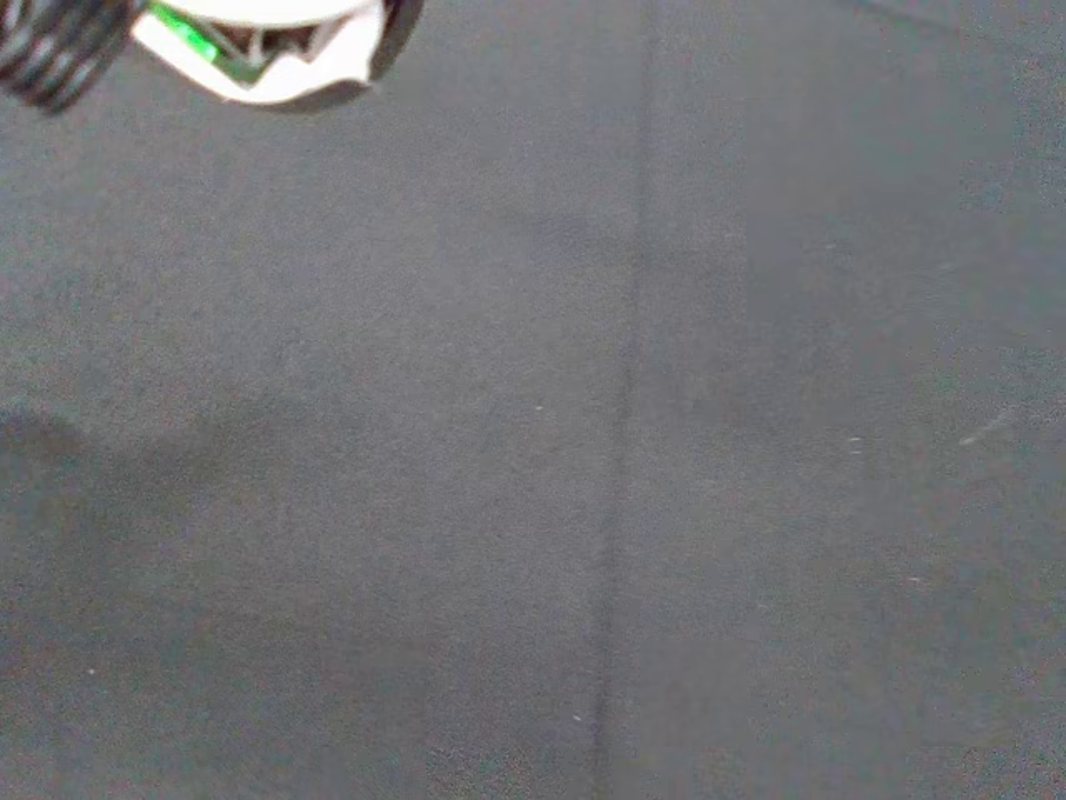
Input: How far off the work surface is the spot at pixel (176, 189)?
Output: 0.0 centimeters
